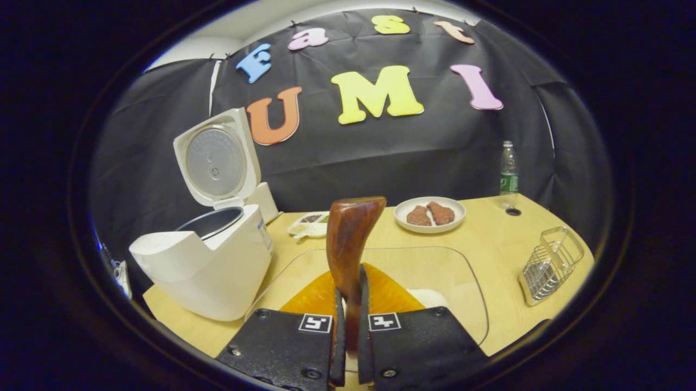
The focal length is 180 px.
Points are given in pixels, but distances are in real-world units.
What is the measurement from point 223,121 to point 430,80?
0.769 meters

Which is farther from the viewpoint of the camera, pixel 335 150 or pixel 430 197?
pixel 335 150

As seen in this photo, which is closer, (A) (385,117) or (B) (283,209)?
(A) (385,117)

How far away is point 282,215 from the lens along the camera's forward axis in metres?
0.722

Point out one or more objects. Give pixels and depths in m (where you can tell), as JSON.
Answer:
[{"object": "glass tray", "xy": [463, 266]}, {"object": "wooden spoon", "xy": [350, 244], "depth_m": 0.088}, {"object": "rice cooker", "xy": [212, 266], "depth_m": 0.143}]

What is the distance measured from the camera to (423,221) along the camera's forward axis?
0.439m

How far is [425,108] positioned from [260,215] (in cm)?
71.1

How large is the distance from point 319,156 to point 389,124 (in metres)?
0.322

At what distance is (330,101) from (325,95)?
4.7 cm

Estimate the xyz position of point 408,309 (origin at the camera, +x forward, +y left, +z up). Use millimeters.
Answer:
(71, -31, -67)

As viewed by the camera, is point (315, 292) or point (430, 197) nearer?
point (315, 292)

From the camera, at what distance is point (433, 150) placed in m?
0.616

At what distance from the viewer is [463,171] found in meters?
0.610

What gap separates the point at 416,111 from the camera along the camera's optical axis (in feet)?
1.924

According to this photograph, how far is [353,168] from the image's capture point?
2.309 feet

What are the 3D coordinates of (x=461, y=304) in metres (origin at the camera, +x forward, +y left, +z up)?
(0.172, -0.165, -0.178)

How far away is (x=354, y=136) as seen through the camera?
0.665 m

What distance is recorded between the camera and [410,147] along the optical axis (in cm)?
63.6
